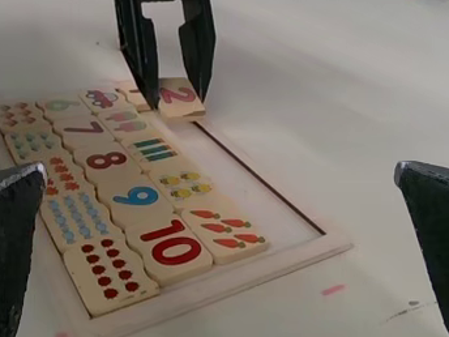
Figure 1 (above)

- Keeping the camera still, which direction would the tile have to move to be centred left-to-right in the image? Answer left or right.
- Right.
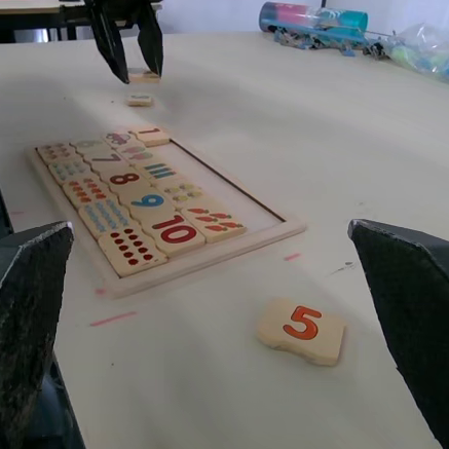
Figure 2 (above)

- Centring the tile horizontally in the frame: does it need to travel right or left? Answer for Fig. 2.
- Left.
